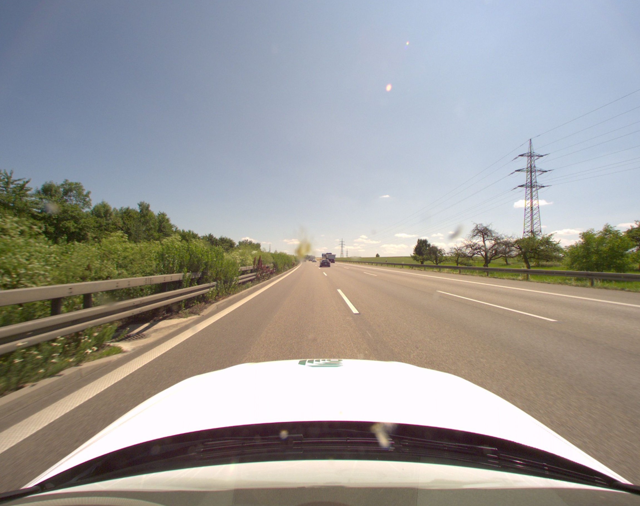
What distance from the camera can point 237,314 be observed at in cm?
757

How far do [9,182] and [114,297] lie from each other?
38910mm

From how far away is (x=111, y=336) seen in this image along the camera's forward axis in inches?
186

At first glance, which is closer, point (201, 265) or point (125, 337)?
point (125, 337)

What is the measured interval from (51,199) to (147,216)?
54.6 ft

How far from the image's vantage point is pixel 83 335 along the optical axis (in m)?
4.23

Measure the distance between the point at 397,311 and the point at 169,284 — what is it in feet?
21.0

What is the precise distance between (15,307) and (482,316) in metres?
9.16

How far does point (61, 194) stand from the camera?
32.9m

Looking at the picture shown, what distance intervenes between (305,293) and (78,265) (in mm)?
7954

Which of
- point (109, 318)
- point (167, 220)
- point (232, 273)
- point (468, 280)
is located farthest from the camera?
point (167, 220)

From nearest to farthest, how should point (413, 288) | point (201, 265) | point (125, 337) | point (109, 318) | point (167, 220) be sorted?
point (109, 318) → point (125, 337) → point (201, 265) → point (413, 288) → point (167, 220)

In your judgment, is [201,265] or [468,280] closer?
[201,265]

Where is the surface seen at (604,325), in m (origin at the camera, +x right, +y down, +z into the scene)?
(6.00, 1.51, 5.76)

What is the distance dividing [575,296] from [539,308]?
11.7 ft

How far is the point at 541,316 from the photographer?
6627mm

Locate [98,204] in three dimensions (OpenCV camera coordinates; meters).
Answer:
(-33.00, -7.13, 39.92)

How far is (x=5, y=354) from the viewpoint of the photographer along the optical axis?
3.26 metres

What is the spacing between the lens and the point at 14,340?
3.29m

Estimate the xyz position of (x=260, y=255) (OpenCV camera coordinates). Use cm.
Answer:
(-465, 19, 2091)

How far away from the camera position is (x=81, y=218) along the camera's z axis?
34314 millimetres

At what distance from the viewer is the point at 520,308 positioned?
7.73 metres
